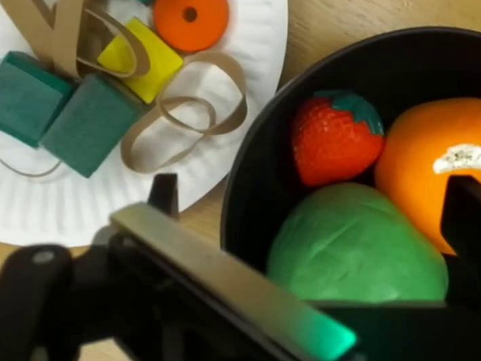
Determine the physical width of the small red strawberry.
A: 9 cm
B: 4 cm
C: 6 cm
B
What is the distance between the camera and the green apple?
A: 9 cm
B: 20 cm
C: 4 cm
B
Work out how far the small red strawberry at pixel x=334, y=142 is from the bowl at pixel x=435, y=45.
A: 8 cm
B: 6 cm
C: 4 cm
B
